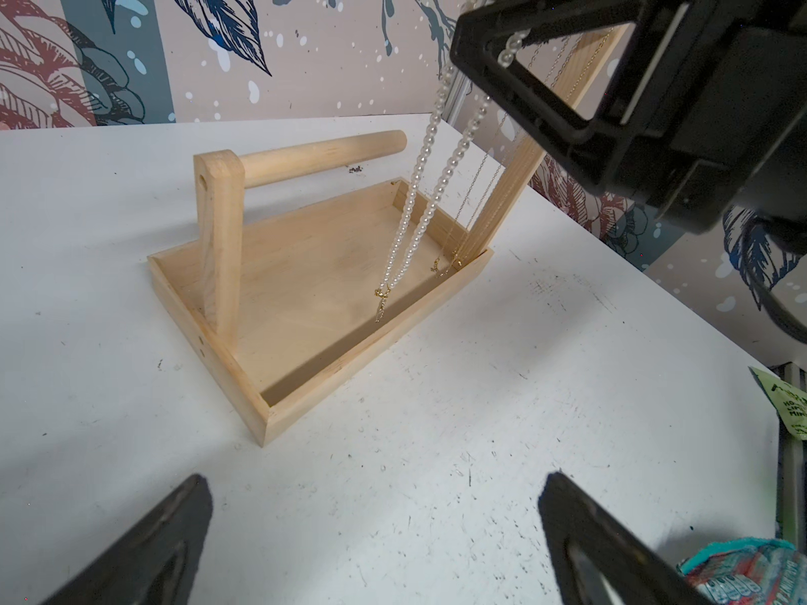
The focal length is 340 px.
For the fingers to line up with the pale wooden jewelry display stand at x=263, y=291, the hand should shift 98 millimetres to the left.
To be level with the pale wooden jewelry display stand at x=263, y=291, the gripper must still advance 209 millimetres.
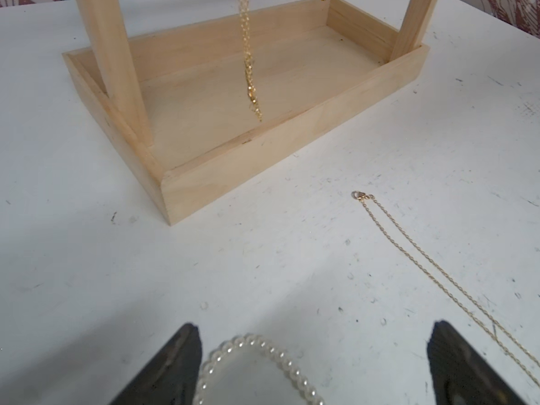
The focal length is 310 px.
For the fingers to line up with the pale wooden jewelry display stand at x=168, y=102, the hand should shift 124 millimetres to the left.
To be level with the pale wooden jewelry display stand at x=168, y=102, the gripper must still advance 193 millimetres.
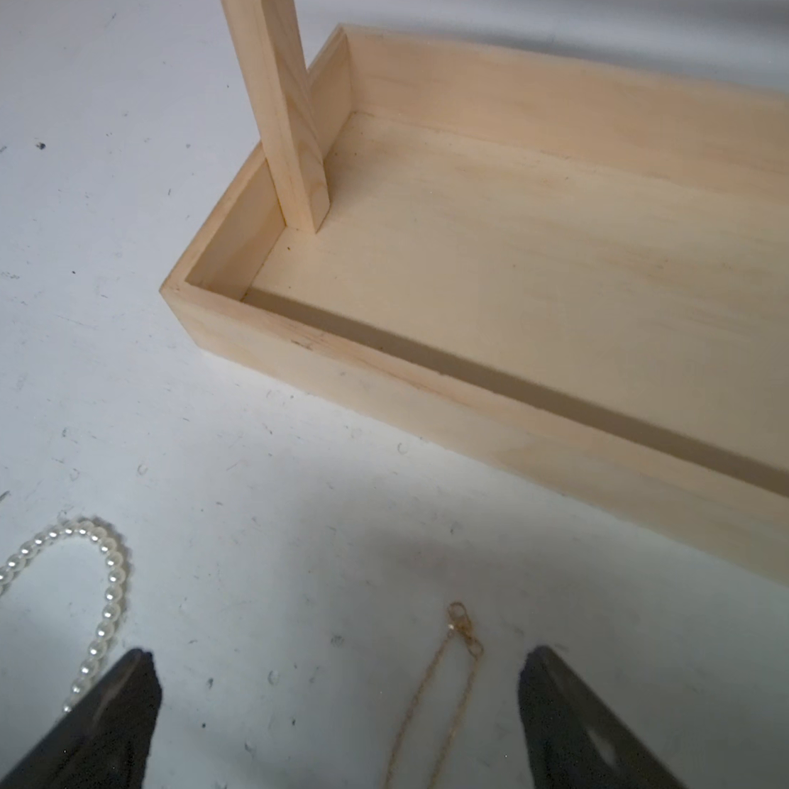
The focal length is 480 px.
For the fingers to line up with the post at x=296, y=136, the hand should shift 17 millimetres to the left.
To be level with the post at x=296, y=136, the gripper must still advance 134 millimetres.
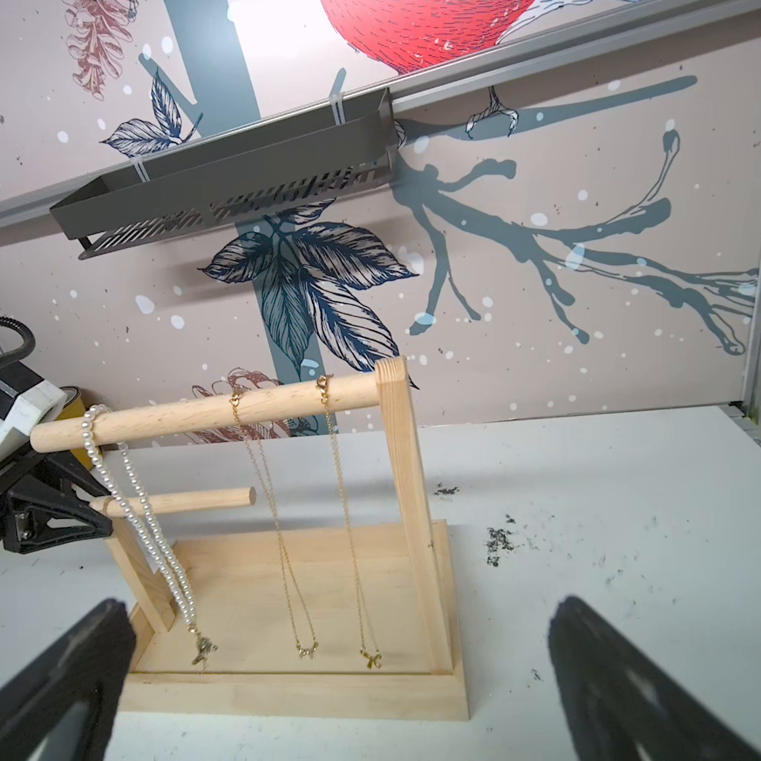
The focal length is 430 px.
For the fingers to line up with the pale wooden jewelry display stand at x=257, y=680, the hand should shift 67 millimetres to the left.
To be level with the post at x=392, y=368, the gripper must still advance 140 millimetres.
